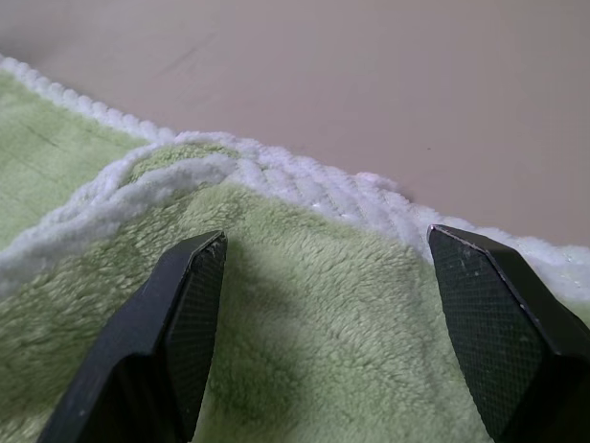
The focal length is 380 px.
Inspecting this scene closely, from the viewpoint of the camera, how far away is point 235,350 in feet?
0.288

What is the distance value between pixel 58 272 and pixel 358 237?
72 millimetres

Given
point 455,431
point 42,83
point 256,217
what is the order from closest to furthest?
point 455,431
point 256,217
point 42,83

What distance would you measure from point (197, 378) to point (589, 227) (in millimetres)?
120

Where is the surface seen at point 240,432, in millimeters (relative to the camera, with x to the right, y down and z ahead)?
(-12, 45, 81)

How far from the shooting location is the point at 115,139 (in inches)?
5.62

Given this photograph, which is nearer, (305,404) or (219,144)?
(305,404)

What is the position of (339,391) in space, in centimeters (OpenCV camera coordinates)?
(1.0, 3.7, 8.3)

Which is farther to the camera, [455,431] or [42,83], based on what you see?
[42,83]

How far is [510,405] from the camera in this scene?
0.217ft

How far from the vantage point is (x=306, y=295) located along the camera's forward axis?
9.6 cm

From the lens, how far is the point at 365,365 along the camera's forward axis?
0.278ft

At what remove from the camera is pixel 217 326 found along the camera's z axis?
0.090 m

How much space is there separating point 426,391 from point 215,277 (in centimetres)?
5.2

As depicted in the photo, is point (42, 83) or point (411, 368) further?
point (42, 83)

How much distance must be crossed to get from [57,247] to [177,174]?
0.120 ft

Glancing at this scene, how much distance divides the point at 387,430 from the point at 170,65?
18.5 centimetres

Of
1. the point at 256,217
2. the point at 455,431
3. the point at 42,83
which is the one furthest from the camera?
the point at 42,83

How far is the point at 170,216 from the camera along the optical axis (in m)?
0.102

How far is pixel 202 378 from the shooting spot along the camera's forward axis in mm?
72

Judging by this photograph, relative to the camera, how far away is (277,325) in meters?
0.092

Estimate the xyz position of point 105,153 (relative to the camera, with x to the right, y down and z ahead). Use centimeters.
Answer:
(-6.9, -2.5, 13.8)
